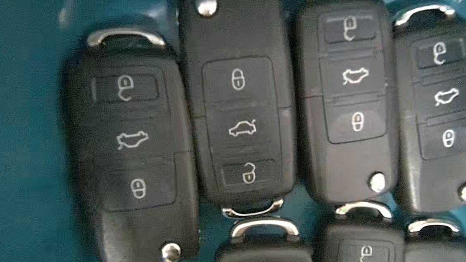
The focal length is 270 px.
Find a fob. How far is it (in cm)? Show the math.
Pixel: (130, 142)
Edge pixels: (71, 156), (191, 141)
Span in the image = sqrt((191 - 71)**2 + (156 - 141)**2) = 121 px
Physical span ~ 3.4 cm
Distance = focal length * physical span / span in the image = 270 * 3.4 / 121 = 7.6 cm
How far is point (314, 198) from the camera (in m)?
0.093
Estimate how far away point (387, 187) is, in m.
0.094
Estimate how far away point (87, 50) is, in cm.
7.6
